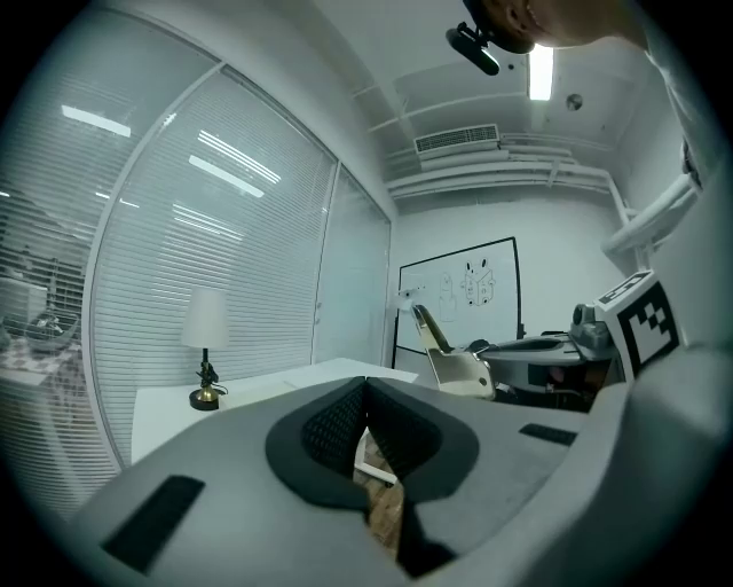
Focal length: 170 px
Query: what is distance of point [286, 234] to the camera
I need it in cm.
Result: 88.5
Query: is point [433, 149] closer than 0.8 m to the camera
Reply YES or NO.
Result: NO
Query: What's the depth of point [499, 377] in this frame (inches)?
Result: 4.7
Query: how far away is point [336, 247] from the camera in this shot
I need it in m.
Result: 1.233
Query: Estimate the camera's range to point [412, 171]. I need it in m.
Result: 1.880
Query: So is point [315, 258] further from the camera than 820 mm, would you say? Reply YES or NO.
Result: YES
